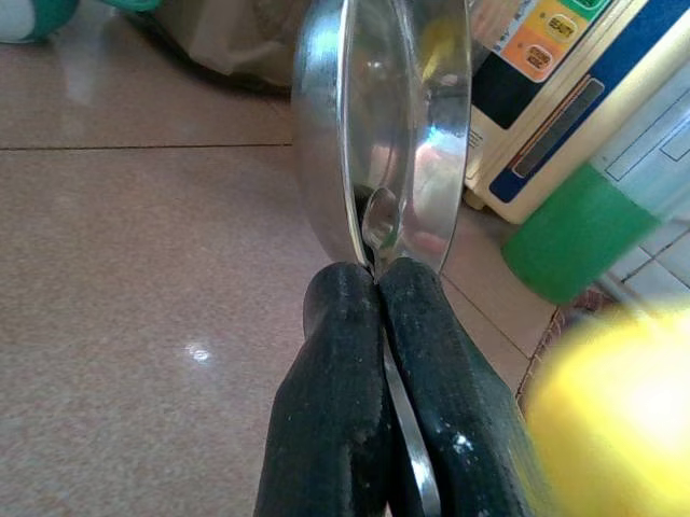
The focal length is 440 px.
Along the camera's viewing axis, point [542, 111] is 270 millimetres out.
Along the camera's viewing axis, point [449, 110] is 203 millimetres out.
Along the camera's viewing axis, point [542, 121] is 271 millimetres out.
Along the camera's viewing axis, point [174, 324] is 136 millimetres out.
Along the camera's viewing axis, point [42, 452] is 97 millimetres out.
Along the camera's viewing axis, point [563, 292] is 295 millimetres out.
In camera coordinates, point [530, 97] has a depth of 271 millimetres.
